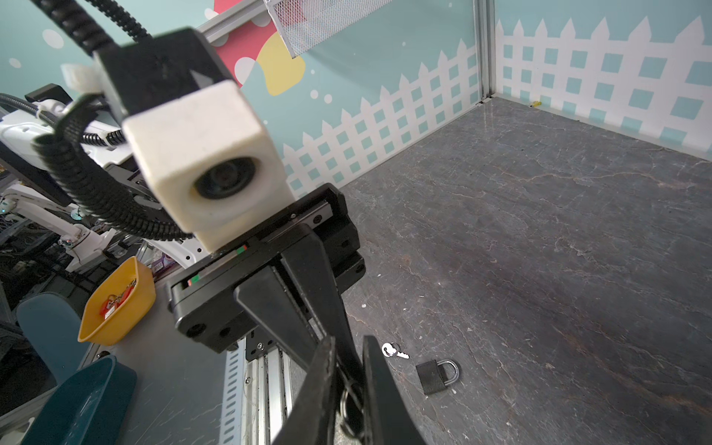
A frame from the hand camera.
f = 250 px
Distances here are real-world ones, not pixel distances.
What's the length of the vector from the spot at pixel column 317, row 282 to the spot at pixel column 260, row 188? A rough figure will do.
Approximately 5 cm.
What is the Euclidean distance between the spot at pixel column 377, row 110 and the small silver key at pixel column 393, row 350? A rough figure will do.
Approximately 57 cm.
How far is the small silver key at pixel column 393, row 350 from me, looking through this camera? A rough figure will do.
Approximately 36 cm.
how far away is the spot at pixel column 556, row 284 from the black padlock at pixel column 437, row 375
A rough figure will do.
Approximately 20 cm.
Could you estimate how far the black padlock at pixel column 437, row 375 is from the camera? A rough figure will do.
Approximately 32 cm.
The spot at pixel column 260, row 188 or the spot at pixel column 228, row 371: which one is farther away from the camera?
The spot at pixel column 228, row 371.
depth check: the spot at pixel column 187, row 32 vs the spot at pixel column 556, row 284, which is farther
The spot at pixel column 556, row 284.
